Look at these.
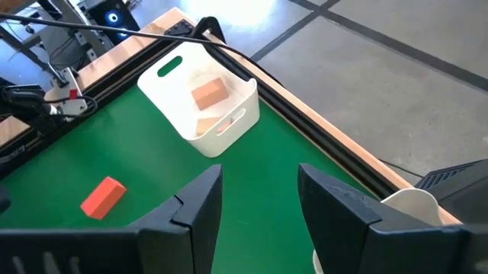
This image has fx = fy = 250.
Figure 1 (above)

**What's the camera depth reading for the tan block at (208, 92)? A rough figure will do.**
18 inches

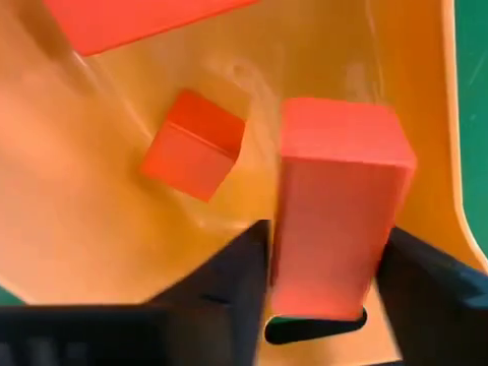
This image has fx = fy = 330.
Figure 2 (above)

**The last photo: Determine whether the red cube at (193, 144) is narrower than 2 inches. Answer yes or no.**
Yes

